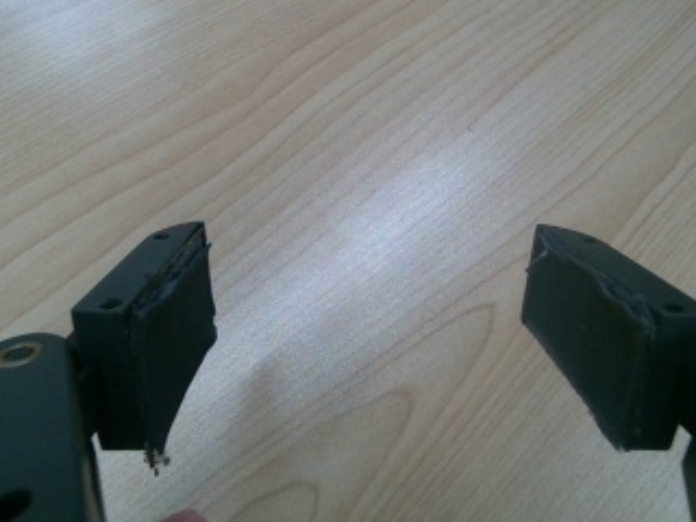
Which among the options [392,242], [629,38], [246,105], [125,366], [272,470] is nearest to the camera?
[125,366]

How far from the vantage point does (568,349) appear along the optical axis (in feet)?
0.311

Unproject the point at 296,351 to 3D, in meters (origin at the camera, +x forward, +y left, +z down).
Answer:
(0.145, 0.016, 0.028)

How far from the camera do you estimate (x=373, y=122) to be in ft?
0.603

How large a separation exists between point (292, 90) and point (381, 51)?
0.044m

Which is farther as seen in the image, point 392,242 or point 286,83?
point 286,83

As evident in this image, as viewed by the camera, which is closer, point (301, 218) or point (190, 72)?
point (301, 218)

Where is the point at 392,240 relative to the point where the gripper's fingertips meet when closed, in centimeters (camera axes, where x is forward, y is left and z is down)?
(5.5, -1.2, -0.3)

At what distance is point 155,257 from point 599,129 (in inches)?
6.94

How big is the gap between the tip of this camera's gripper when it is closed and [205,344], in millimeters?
42

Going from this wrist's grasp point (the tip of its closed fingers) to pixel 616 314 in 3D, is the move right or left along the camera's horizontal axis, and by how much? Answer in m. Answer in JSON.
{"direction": "right", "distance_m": 0.042}

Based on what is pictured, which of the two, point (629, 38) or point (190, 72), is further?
point (629, 38)

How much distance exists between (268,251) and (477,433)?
0.283ft

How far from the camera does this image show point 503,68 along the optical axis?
0.200m

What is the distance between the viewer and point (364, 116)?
18.5 cm

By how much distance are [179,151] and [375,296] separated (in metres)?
0.091

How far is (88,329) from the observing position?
0.072 metres

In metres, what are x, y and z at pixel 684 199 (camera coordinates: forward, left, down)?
(0.176, -0.124, -0.023)

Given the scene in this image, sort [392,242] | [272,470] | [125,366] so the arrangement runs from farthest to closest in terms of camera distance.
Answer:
[392,242] → [272,470] → [125,366]

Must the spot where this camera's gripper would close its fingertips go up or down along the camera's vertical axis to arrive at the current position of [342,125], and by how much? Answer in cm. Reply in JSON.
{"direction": "up", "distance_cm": 4.8}

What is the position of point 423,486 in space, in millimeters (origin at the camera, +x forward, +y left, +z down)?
(131, -21, 62)

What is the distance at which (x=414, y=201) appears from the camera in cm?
17.0

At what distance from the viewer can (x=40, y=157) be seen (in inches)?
6.71

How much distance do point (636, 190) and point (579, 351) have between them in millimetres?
114

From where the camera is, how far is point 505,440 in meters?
0.137

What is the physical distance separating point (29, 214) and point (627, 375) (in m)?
0.180

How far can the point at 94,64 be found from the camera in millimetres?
191
